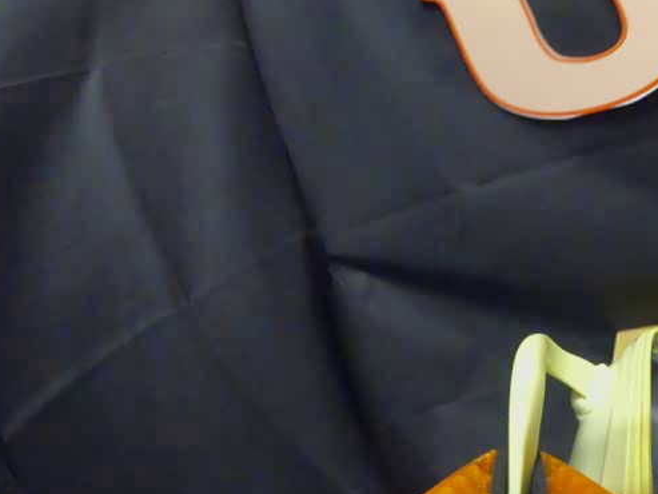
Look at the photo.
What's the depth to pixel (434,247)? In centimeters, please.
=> Maybe 64.7 cm.
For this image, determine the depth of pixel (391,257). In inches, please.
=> Roughly 27.0 in from the viewpoint.
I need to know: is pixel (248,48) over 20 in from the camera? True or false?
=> true
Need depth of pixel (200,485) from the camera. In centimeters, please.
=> Pixel (200,485) sits about 46.4 cm away.
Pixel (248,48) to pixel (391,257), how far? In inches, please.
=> My estimate is 18.3 in.
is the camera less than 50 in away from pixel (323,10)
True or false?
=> true
